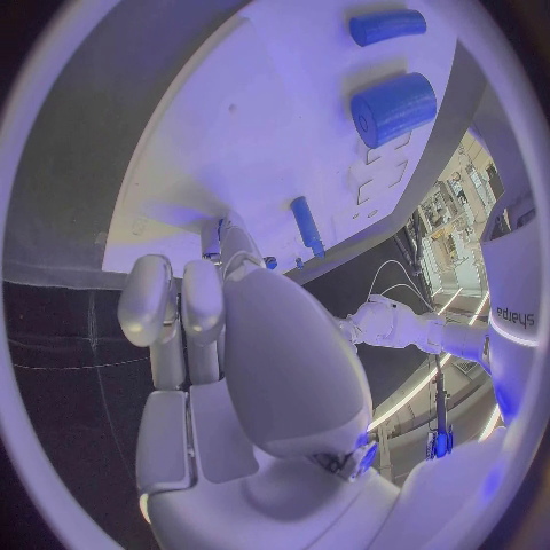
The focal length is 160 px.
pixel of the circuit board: not visible
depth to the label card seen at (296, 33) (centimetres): not in view
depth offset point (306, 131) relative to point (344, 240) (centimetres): -27
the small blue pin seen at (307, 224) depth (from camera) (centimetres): 13
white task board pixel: (230, 126)
